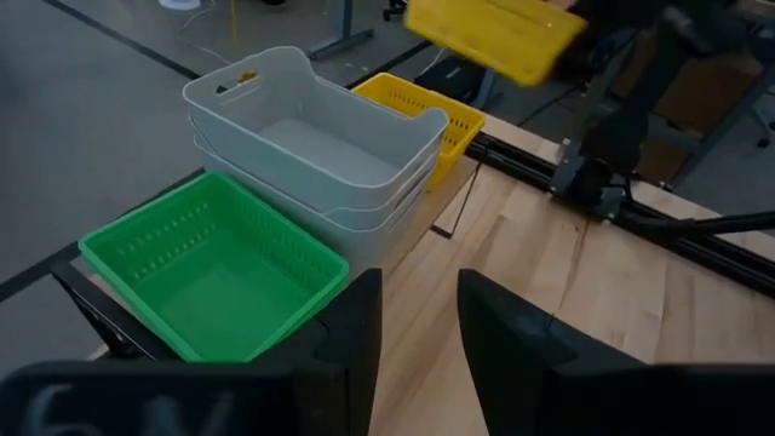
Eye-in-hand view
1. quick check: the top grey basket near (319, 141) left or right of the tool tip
left
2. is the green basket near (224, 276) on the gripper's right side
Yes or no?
No.
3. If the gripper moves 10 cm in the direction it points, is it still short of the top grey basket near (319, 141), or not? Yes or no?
Yes.
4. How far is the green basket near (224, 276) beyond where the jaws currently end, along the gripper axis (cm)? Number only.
20
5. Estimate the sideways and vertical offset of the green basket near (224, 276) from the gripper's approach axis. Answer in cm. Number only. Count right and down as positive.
-15, 10
